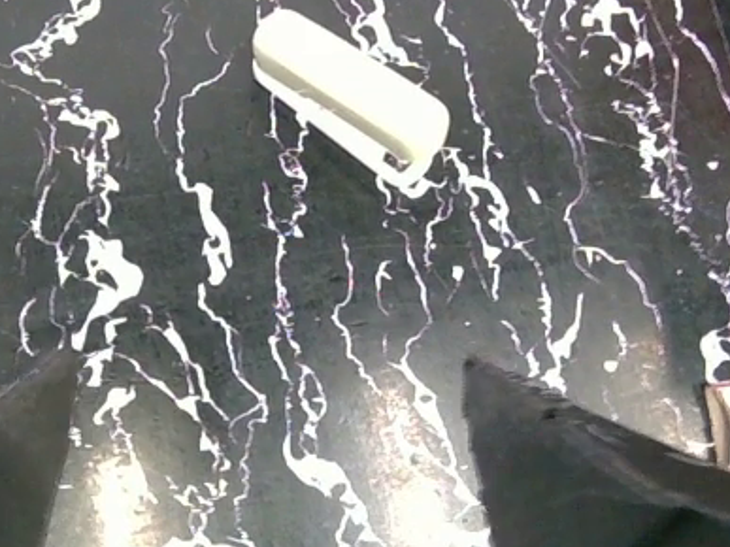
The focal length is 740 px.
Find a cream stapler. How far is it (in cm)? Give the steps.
Pixel: (361, 102)
Edges: (255, 35), (435, 156)
Apparent size = √((435 - 255)² + (156 - 35)²) = 217 px
Real size ≈ 10.4 cm
Distance from the camera = focal length · real size / apparent size = 740 · 10.4 / 217 = 35.5 cm
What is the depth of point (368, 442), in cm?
35.8
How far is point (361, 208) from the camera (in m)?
0.38
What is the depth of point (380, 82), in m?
0.34
